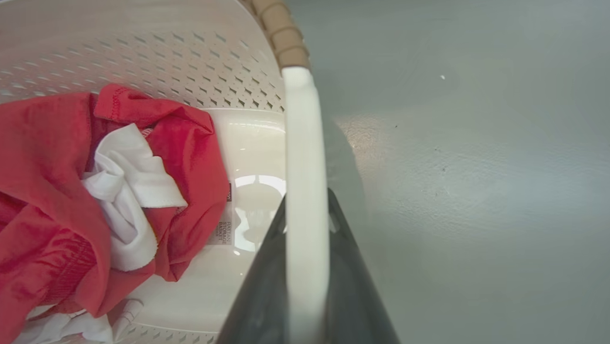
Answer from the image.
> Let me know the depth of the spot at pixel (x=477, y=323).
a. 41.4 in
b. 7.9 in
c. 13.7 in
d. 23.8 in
b. 7.9 in
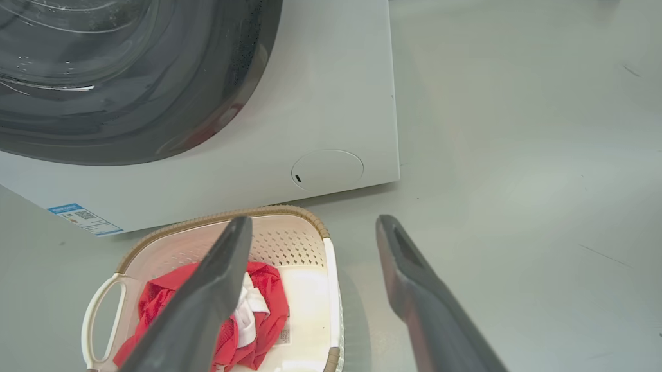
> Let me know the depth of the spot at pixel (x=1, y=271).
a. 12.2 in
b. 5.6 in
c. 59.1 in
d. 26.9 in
d. 26.9 in
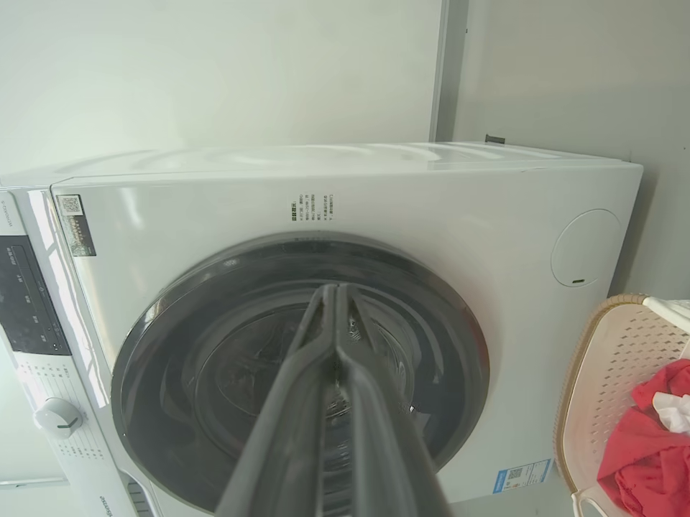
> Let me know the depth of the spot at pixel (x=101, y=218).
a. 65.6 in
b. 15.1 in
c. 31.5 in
b. 15.1 in
